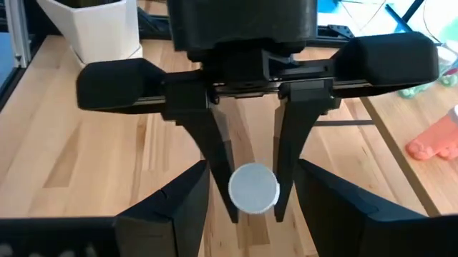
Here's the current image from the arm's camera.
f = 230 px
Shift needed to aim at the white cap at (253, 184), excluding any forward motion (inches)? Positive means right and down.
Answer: [+0.0, +0.5]
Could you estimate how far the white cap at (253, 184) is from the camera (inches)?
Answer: 4.7
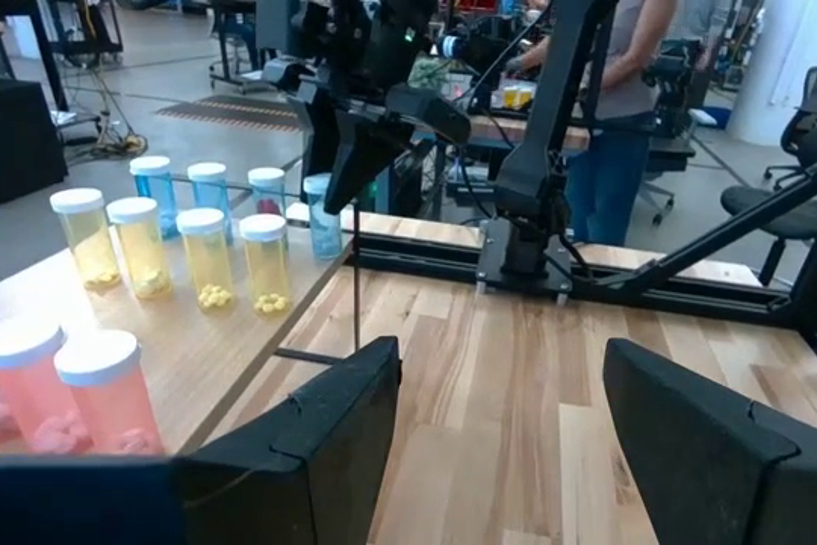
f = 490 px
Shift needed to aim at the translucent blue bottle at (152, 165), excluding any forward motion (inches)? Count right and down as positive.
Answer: [-9.8, -0.3]
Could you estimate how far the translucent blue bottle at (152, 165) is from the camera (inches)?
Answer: 14.5
